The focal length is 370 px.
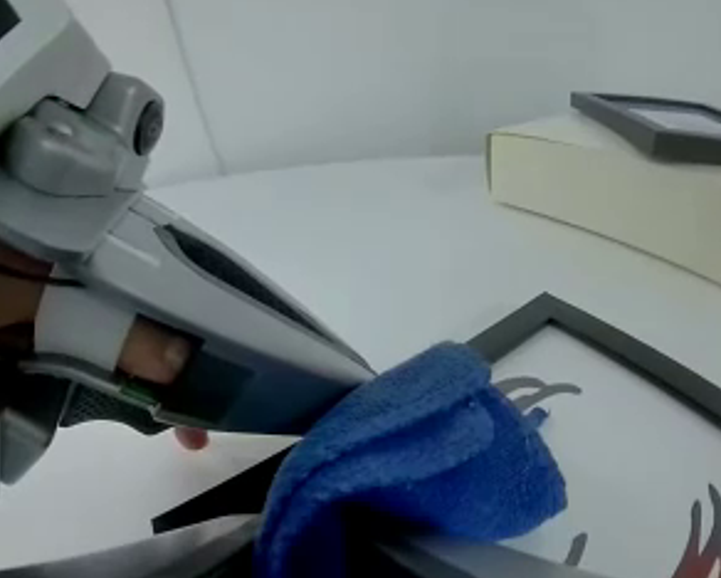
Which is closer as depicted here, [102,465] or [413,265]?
[102,465]

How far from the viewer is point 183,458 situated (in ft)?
0.451

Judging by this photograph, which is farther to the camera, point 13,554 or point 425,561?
point 13,554

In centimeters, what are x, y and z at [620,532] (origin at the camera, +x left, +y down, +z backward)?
(-8.0, 6.9, -8.7)

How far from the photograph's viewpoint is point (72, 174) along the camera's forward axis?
64 millimetres

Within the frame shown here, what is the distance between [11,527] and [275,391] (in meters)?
0.161

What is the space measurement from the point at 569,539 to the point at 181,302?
0.409ft

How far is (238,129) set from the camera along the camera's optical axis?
0.618 metres

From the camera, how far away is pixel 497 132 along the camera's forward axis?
0.288m

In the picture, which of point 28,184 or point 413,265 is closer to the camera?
point 28,184

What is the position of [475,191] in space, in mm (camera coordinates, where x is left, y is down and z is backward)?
(-111, -94, -355)

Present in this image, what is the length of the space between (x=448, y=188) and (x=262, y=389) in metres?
0.326

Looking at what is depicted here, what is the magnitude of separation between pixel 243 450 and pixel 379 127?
540 mm

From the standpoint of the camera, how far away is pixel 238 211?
43.1 cm

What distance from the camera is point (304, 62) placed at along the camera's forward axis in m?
0.534

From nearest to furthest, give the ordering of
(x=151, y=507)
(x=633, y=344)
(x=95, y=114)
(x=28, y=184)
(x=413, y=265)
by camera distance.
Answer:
1. (x=28, y=184)
2. (x=95, y=114)
3. (x=151, y=507)
4. (x=633, y=344)
5. (x=413, y=265)

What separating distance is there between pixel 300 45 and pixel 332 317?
501mm

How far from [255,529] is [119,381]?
5.1 cm

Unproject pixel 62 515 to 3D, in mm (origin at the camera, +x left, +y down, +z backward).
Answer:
(129, 98, -115)

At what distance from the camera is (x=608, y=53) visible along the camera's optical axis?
0.426 meters

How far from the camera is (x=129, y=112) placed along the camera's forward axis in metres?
0.091

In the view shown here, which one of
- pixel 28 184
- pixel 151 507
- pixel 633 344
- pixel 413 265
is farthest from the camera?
pixel 413 265

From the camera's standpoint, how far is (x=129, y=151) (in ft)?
0.316
